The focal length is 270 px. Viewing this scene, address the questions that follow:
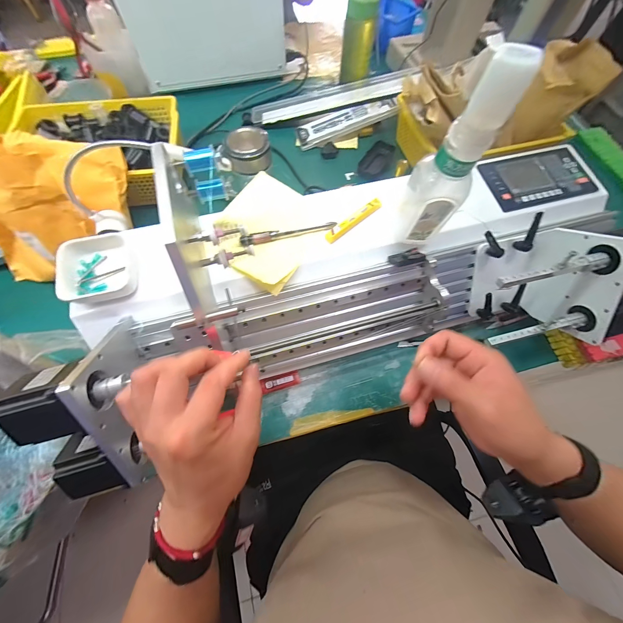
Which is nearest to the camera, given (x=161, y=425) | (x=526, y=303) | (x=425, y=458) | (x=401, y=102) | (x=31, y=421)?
(x=161, y=425)

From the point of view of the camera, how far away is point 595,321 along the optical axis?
0.347m

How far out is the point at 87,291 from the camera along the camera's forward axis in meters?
0.332

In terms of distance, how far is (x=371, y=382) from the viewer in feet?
1.445

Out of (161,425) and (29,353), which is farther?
(29,353)

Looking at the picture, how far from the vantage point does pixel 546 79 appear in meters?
0.486

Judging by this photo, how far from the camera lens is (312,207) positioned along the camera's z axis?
392mm

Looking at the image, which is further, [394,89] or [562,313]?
[394,89]

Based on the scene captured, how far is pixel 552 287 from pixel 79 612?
1.594 meters

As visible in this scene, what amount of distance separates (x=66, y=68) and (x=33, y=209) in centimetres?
69.1

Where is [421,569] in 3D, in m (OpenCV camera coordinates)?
(0.098, 0.231, 0.241)

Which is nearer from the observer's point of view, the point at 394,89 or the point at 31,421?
the point at 31,421

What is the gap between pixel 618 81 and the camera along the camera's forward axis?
4.911 ft

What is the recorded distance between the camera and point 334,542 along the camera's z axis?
0.309 m

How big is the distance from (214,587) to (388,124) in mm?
914

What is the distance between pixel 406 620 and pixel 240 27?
105.6 centimetres

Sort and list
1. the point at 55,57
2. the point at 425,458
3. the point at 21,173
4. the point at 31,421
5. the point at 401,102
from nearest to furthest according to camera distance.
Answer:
the point at 31,421 → the point at 21,173 → the point at 401,102 → the point at 425,458 → the point at 55,57

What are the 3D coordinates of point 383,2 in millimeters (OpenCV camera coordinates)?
(216, -927, 808)

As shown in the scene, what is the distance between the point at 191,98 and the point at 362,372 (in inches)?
32.32

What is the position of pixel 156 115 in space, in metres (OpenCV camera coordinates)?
(-0.328, -0.414, 0.569)

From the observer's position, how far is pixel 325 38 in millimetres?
832

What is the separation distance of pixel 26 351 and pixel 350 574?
43.5cm

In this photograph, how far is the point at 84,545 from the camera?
3.101ft
